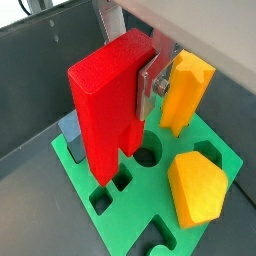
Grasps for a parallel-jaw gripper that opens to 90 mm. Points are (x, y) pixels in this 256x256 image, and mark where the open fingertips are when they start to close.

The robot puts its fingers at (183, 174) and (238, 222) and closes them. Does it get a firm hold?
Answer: No

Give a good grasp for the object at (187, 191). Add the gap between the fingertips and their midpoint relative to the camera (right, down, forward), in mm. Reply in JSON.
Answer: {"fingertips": [[172, 154], [216, 228]], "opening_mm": 90, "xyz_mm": [94, 63, 217]}

